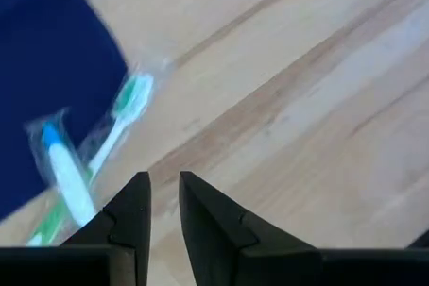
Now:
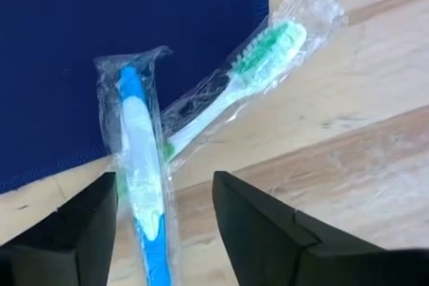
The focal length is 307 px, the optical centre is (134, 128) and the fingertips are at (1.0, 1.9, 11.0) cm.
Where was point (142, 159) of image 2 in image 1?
[72, 184]
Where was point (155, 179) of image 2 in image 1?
[86, 195]
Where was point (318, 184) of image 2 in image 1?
[197, 167]
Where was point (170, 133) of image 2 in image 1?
[87, 161]
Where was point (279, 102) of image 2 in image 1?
[151, 122]
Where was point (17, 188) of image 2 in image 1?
out of view
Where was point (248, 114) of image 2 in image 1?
[133, 135]
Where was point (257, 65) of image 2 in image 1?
[128, 104]
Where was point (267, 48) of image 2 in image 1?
[130, 95]
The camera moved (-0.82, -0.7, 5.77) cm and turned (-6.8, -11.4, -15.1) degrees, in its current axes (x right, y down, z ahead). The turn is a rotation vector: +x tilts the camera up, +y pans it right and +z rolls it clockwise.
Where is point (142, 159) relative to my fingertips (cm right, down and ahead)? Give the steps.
In image 1: (72, 184)
Lens distortion: small
With the camera's turn undone = (72, 184) rotated by (6.8, 11.4, 15.1) degrees = (126, 137)
Shift in y = 137 - 159 = -22 px
Pixels from centre = 137 - 128 = 9 px
Depth = (focal length * move down - pixels from centre * move ahead) / shift = (307 * (-0.7) - 9 * 5.77) / (-22) = (-214.9 - 51.93) / (-22) = -266.83 / (-22) = 12.1 cm
Right of the camera = (x - centre x) * depth / focal length = (142 - 134) * 12.1 / 307 = 0.3 cm
Down from the camera = (y - centre y) * depth / focal length = (159 - 128) * 12.1 / 307 = 1.2 cm
Offset = (right, down, depth) - fingertips = (0.3, 1.2, 12.1) - (1.0, 1.9, 11.0) = (-0.7, -0.7, 1.1) cm
Would the fingertips close on that exact spot? maybe
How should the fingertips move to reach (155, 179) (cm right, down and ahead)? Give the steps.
In image 1: (86, 195)
Lens distortion: small
With the camera's turn undone = (86, 195) rotated by (6.8, 11.4, 15.1) degrees = (137, 151)
Shift in y = 151 - 179 = -28 px
Pixels from centre = 151 - 128 = 23 px
Depth = (focal length * move down - pixels from centre * move ahead) / shift = (307 * (-0.7) - 23 * 5.77) / (-28) = (-214.9 - 132.71) / (-28) = -347.61 / (-28) = 12.4 cm
Right of the camera = (x - centre x) * depth / focal length = (155 - 134) * 12.4 / 307 = 0.8 cm
Down from the camera = (y - centre y) * depth / focal length = (179 - 128) * 12.4 / 307 = 2.1 cm
Offset = (right, down, depth) - fingertips = (0.8, 2.1, 12.4) - (1.0, 1.9, 11.0) = (-0.2, 0.2, 1.4) cm
Would the fingertips close on that exact spot? maybe
